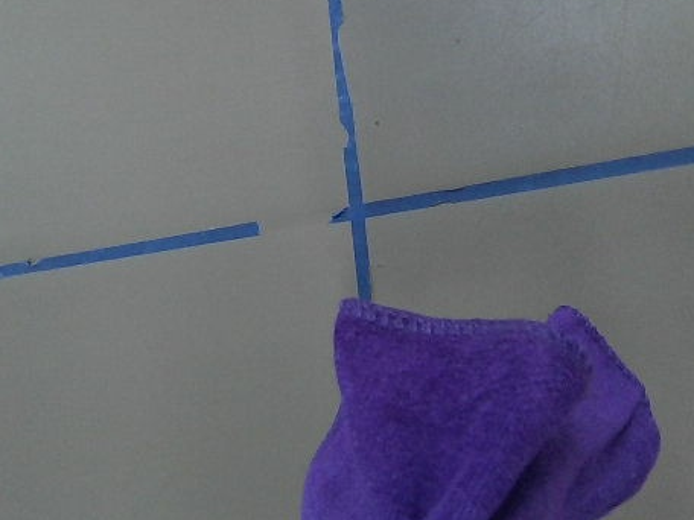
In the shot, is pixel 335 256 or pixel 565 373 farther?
pixel 335 256

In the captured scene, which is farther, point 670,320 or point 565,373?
point 670,320

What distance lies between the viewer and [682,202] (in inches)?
15.88

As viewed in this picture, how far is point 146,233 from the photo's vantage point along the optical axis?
0.514 metres

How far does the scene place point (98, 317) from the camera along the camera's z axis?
52.2 centimetres

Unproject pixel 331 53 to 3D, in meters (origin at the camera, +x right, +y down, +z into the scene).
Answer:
(-0.011, -0.142, 0.479)

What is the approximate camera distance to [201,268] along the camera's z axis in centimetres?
49.8

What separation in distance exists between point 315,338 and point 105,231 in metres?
0.184

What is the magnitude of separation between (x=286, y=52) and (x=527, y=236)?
210mm

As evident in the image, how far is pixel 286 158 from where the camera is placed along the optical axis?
1.586 ft

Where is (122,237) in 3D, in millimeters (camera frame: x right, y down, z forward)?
(-165, -16, 520)

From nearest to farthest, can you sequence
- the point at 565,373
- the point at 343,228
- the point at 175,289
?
the point at 565,373
the point at 343,228
the point at 175,289

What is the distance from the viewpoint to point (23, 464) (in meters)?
0.532

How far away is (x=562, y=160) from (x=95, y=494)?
0.395 m

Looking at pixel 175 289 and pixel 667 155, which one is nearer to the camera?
pixel 667 155

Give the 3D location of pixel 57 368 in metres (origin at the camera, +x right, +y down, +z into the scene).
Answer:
(-0.216, 0.081, 0.530)

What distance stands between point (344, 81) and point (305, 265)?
0.128 m

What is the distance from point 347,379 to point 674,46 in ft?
1.040

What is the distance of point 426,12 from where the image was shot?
0.460m

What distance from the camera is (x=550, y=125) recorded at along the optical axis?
1.411 feet

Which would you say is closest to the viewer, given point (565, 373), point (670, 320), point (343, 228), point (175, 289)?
point (565, 373)

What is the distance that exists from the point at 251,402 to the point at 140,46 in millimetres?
278

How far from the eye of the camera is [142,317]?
1.674 feet
